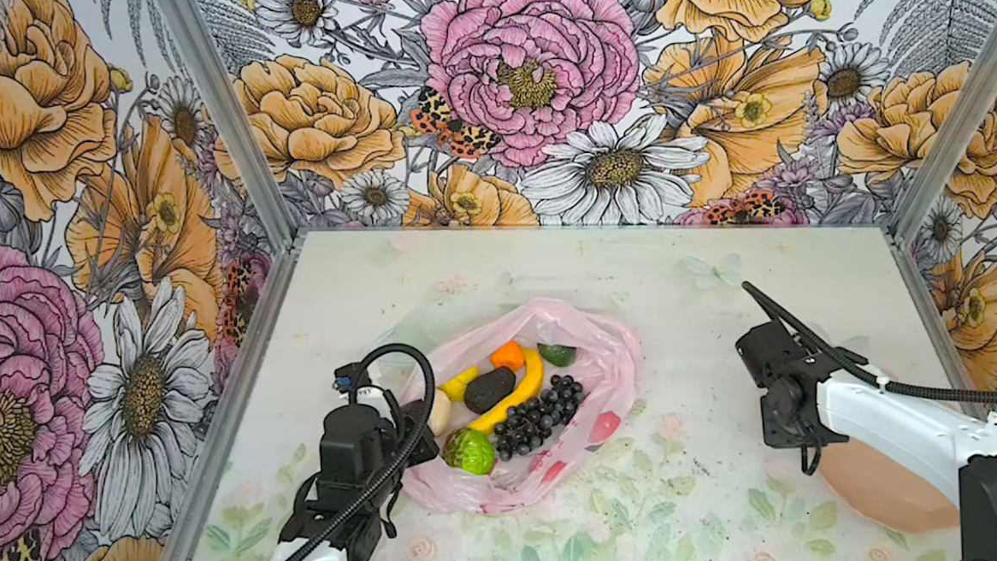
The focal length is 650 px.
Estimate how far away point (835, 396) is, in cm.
62.8
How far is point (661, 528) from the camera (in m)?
0.877
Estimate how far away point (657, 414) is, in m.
0.991
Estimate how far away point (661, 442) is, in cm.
96.2
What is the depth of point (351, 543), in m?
0.615
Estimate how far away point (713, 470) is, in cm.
93.3
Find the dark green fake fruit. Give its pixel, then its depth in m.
(562, 356), 1.011 m
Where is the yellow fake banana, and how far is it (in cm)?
(535, 367), 101.2 cm
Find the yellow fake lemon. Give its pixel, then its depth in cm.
(455, 388), 96.4 cm
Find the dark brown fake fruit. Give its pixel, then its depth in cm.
(486, 389), 96.5 cm
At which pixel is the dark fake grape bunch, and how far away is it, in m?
(524, 428), 0.930 m
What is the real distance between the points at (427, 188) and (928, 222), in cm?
93.8
